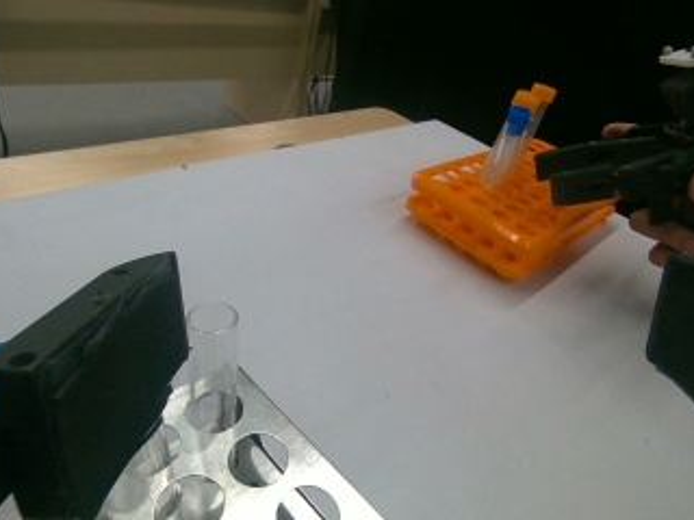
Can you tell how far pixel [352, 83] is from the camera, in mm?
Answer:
1498 mm.
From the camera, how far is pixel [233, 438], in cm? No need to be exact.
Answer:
It's 15 cm away.
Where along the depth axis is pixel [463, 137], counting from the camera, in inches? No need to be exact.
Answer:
Looks like 25 in.
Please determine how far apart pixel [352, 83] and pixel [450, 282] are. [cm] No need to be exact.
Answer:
I'd say 127 cm.
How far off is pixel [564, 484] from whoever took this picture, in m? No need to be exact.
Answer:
Estimated at 0.24 m.
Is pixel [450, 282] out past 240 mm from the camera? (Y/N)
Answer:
Y
